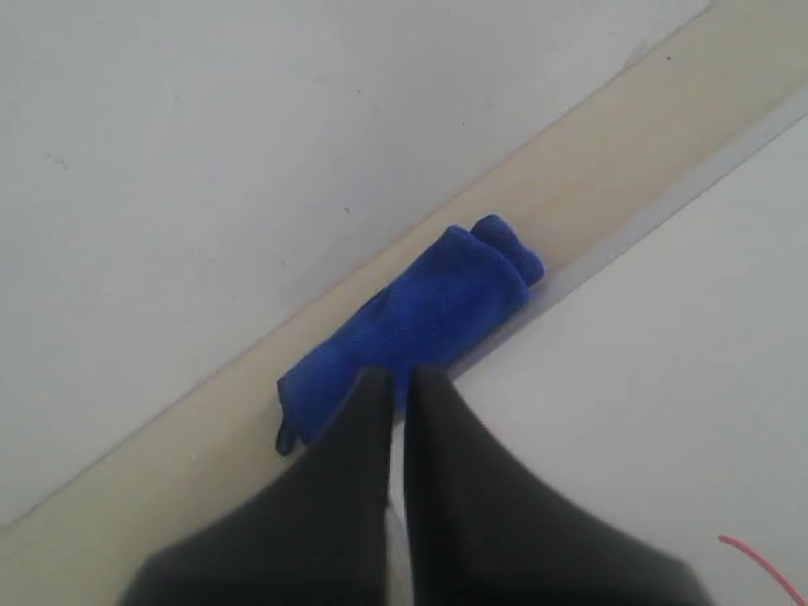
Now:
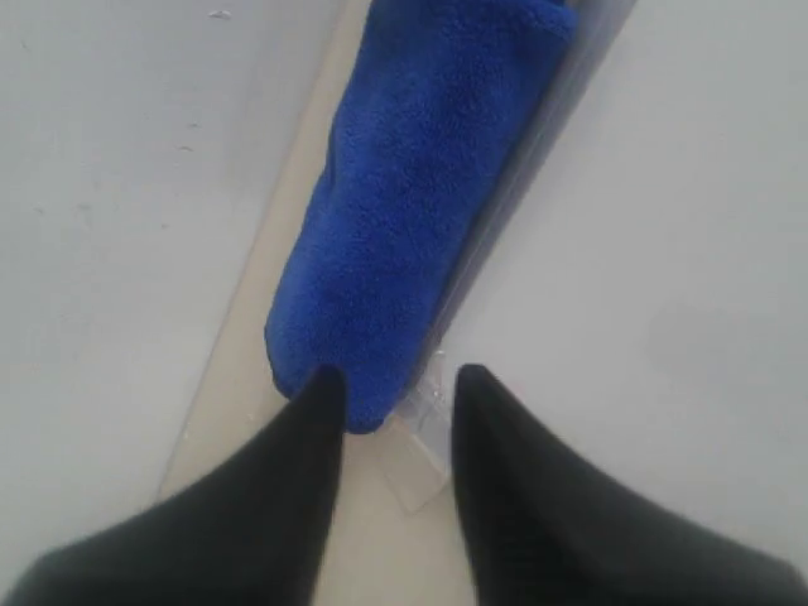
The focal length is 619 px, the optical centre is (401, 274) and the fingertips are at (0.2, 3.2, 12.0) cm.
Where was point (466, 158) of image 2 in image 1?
[465, 329]
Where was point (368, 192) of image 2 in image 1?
[407, 324]
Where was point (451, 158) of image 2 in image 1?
[458, 325]
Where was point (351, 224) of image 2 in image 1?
[389, 335]
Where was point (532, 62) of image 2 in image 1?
[507, 304]
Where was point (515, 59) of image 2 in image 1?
[503, 299]
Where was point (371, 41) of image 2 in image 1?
[432, 260]
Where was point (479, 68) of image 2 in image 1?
[487, 295]
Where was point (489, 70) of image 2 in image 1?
[490, 297]
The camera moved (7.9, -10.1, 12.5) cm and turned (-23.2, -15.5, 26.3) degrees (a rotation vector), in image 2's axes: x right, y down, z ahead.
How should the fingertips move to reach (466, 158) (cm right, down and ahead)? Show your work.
In image 1: (465, 329)
Lens distortion: small
Without the rotation = (465, 329) rotated by (23.2, 15.5, -26.3) degrees = (607, -8)
Shift in y = -8 - 158 = -166 px
Pixels from centre = -8 - 274 = -282 px
Depth = (focal length * move down - pixels from centre * move ahead) / shift = (619 * (-10.1) - (-282) * 12.5) / (-166) = (-6251.9 - (-3525)) / (-166) = -2726.9 / (-166) = 16.4 cm
Right of the camera = (x - centre x) * depth / focal length = (466 - 401) * 16.4 / 619 = 1.7 cm
Down from the camera = (y - centre y) * depth / focal length = (158 - 274) * 16.4 / 619 = -3.1 cm
Offset = (right, down, depth) - fingertips = (1.7, -3.1, 16.4) - (0.2, 3.2, 12.0) = (1.5, -6.3, 4.4) cm
Would closing now pinch that exact spot? no
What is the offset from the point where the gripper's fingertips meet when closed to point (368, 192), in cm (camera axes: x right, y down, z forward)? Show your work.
In image 1: (407, 324)
Lens distortion: small
Without the rotation = (407, 324) rotated by (23.2, 15.5, -26.3) degrees = (543, 20)
Shift in x = 543 - 368 = 175 px
Pixels from centre = 543 - 401 = 142 px
Depth = (focal length * move right - pixels from centre * move ahead) / shift = (619 * 7.9 - 142 * 12.5) / 175 = (4890.1 - 1775) / 175 = 3115.1 / 175 = 17.8 cm
Right of the camera = (x - centre x) * depth / focal length = (368 - 401) * 17.8 / 619 = -0.9 cm
Down from the camera = (y - centre y) * depth / focal length = (192 - 274) * 17.8 / 619 = -2.4 cm
Offset = (right, down, depth) - fingertips = (-0.9, -2.4, 17.8) - (0.2, 3.2, 12.0) = (-1.1, -5.6, 5.8) cm
Would closing now pinch that exact spot? no
